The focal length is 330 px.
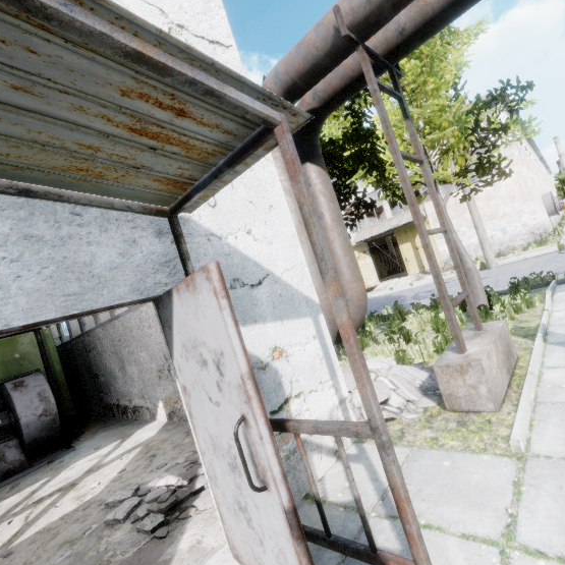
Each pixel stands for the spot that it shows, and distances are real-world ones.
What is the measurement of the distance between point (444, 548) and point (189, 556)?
2.07 m

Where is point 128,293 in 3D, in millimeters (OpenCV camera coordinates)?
(-1199, 88, 2615)

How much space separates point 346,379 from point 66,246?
159 inches

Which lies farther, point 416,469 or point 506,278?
point 506,278

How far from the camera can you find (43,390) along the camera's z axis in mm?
7485

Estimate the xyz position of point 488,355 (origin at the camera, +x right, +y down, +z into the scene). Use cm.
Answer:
(244, 87, 375)

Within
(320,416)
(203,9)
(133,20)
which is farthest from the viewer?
(203,9)

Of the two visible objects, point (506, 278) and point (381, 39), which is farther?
point (506, 278)

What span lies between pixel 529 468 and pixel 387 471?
166cm

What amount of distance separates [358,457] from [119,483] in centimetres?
363

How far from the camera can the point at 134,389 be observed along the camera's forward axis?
8.39 metres

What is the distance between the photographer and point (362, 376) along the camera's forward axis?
6.10ft

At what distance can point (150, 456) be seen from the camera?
5594 millimetres

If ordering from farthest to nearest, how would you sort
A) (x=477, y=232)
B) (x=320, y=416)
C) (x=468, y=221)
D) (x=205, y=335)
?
(x=468, y=221) → (x=477, y=232) → (x=320, y=416) → (x=205, y=335)

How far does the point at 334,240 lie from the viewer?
5.83 m

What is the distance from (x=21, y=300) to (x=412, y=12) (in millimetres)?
5502

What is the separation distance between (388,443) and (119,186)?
8.26 ft

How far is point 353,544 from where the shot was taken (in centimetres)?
220

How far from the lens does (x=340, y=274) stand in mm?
5831

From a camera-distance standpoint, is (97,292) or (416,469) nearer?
(97,292)

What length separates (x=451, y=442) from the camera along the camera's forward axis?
130 inches

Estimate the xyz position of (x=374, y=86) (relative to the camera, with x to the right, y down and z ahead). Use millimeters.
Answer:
(1179, -2512, 4101)

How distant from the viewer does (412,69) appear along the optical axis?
691cm
